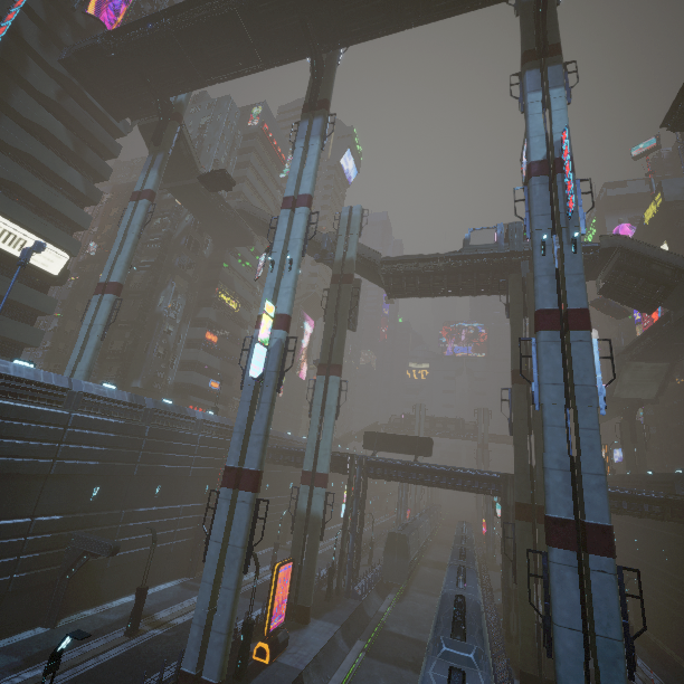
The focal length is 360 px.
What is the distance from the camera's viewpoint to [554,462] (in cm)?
1488

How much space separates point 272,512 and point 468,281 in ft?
120

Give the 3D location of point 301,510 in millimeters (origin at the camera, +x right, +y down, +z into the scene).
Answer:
(-3224, 13150, 27951)

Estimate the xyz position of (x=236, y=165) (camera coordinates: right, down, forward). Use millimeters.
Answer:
(-17162, -28477, 57559)

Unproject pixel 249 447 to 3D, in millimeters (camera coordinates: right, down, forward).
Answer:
(-5023, 5729, 19341)

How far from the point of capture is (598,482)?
14.2 meters

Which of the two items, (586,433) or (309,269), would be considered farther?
(309,269)

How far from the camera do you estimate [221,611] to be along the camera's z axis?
1691 cm

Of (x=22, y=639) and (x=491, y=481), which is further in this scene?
(x=491, y=481)

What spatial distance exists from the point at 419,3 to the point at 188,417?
1427 inches

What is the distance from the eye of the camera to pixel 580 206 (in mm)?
18572

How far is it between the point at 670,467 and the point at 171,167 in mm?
80140

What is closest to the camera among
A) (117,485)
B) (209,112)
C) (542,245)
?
(542,245)

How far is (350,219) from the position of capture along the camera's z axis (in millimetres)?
36321

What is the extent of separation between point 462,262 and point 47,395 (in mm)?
32366

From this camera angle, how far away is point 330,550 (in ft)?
157

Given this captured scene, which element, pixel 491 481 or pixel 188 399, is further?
pixel 188 399

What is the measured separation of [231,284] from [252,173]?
1901cm

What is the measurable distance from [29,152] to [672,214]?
7716cm

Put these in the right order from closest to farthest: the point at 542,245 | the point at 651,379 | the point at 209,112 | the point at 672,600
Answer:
the point at 542,245, the point at 672,600, the point at 651,379, the point at 209,112

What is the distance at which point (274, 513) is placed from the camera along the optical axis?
45.8 m

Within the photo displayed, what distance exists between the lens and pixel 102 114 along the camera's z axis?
35.8 metres

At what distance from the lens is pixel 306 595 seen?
84.6 feet
